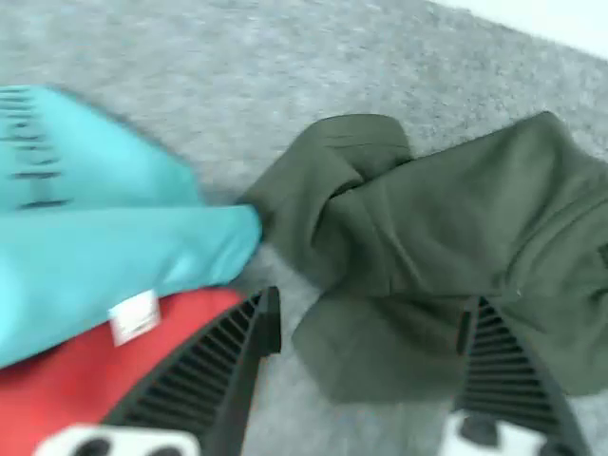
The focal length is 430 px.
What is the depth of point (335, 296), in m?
0.22
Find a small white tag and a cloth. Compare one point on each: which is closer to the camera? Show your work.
Small white tag: pixel (136, 315), depth ~ 15.7 cm
Cloth: pixel (374, 327), depth ~ 22.3 cm
Compare the depths: 15.7 < 22.3
Closer: small white tag
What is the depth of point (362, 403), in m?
0.22
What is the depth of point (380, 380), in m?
0.22
